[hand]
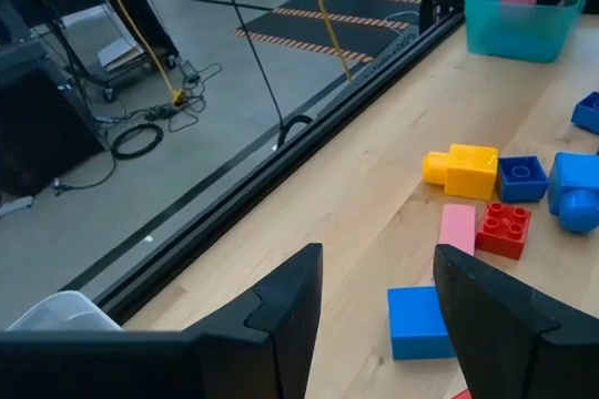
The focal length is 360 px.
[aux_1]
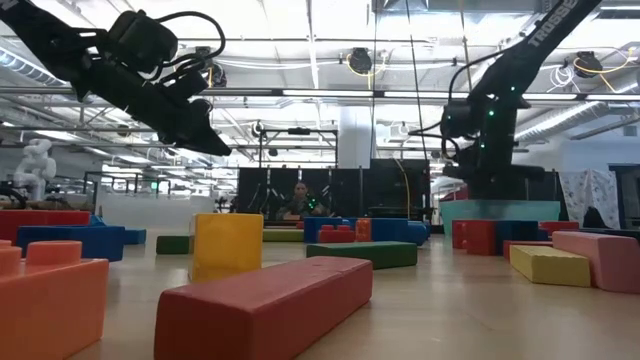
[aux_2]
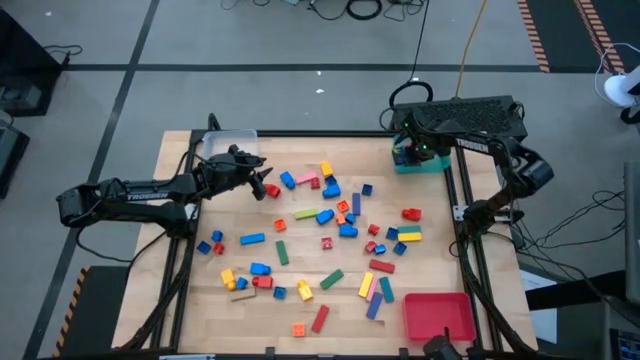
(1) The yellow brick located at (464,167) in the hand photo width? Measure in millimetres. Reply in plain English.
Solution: The physical width of the yellow brick located at (464,167) in the hand photo comes out to 58 mm.
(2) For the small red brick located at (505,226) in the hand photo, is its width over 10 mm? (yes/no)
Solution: yes
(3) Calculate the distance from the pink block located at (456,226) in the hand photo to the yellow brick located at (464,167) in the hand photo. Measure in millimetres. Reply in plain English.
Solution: The Euclidean distance from the pink block located at (456,226) in the hand photo to the yellow brick located at (464,167) in the hand photo measures 51 mm.
